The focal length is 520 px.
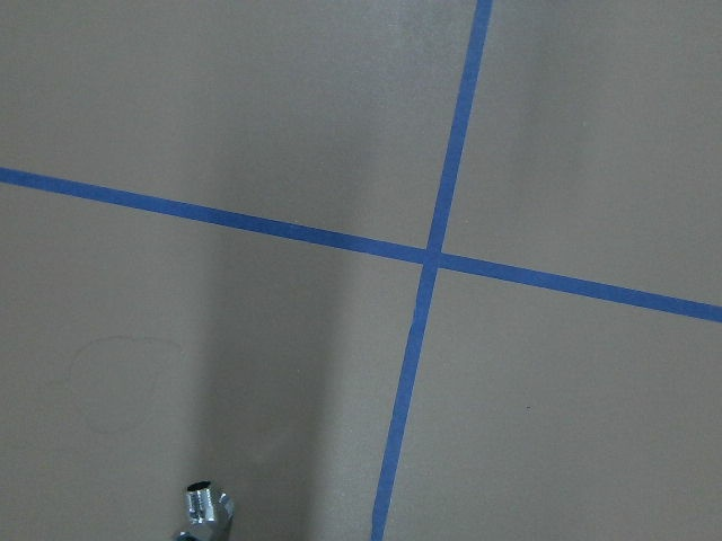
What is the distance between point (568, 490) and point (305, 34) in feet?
1.148

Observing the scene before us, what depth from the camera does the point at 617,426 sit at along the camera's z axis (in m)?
0.343

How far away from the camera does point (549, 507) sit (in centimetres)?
34.8

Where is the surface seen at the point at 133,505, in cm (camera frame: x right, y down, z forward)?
(-16.0, 16.6, 36.4)

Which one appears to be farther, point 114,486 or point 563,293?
point 114,486

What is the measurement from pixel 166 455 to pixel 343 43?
30.5 centimetres

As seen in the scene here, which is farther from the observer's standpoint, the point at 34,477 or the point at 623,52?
the point at 34,477

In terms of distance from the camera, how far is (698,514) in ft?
1.126

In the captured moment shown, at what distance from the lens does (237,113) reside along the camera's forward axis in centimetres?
34.7

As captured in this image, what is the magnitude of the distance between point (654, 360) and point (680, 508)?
10.2 centimetres

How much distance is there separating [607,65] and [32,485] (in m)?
0.484

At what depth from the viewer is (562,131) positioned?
336 millimetres

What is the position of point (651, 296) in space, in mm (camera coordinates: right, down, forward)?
(189, 18, 338)

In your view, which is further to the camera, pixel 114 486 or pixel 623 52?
pixel 114 486

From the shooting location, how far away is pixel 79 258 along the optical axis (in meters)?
0.357

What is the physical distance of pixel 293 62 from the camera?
1.126 feet

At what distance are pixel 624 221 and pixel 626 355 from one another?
0.088 meters

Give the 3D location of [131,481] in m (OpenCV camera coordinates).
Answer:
(-0.161, 0.149, 0.363)

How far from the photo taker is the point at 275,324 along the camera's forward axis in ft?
1.156

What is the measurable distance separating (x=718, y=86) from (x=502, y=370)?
0.228 m

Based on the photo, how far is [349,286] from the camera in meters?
0.348
